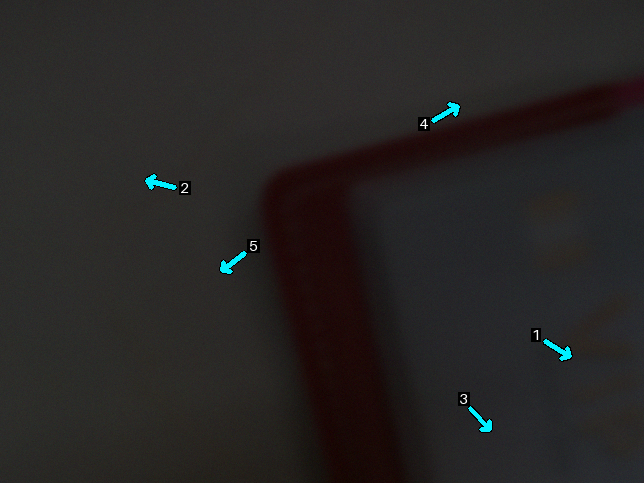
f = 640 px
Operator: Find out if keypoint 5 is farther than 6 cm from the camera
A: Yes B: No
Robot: A
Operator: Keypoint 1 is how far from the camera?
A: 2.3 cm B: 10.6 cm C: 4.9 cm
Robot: B
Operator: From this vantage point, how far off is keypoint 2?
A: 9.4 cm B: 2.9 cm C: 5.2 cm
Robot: A
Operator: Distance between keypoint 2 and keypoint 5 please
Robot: 1.7 cm
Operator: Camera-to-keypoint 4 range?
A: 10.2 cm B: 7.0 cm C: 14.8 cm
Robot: A
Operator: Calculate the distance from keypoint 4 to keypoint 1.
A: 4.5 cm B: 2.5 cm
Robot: A
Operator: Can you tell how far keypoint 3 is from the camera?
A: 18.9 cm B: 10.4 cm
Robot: B
